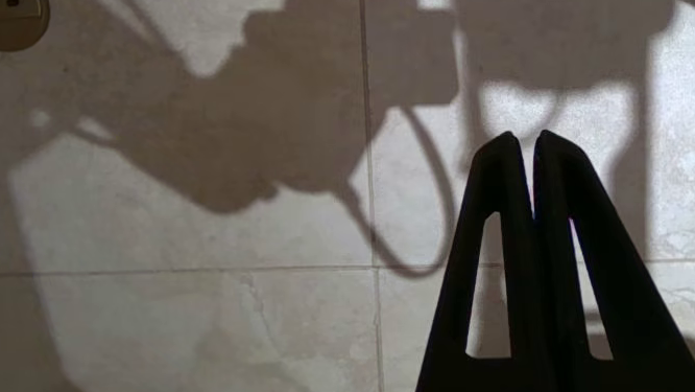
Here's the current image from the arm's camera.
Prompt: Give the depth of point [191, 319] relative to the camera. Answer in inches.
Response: 20 in

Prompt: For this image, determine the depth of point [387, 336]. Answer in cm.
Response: 50 cm

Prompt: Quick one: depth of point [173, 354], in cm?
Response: 53 cm

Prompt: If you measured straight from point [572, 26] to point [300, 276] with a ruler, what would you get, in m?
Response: 0.25 m

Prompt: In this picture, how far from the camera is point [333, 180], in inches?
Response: 18 in

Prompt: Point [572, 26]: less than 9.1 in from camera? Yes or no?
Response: no

